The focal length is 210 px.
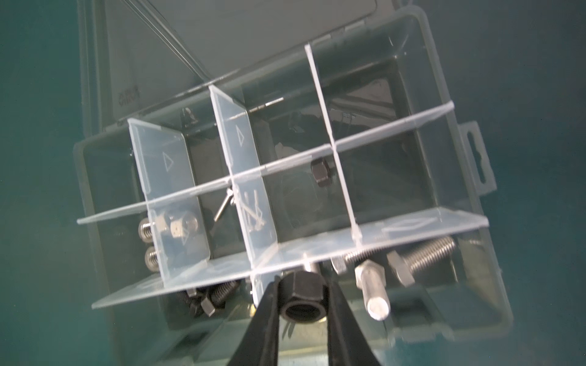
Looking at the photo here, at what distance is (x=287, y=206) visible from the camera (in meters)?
0.194

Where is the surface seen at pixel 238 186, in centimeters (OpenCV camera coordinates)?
(-4.6, 0.7, 15.0)

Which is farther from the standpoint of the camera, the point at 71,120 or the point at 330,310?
the point at 71,120

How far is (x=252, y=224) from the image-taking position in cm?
15.6

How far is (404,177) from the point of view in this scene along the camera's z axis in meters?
0.175

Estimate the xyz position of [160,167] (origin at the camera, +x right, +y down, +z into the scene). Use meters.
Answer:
(-0.120, -0.007, 0.174)

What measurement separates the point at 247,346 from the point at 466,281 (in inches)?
7.46

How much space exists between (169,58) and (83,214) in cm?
20.3

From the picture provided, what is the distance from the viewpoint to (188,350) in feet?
0.592

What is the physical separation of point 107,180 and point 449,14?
33.7 cm

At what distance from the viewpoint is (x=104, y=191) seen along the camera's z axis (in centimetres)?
19.1

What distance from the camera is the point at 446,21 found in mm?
174

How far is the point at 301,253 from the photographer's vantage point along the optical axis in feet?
0.492

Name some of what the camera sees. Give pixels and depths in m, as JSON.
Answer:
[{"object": "silver bolts", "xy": [426, 252], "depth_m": 0.160}, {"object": "lone black nut", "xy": [321, 173], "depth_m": 0.177}]

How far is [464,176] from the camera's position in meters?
0.130

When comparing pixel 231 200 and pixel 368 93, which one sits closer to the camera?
pixel 368 93

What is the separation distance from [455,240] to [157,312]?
0.284m

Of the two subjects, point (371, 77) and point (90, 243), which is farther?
point (90, 243)
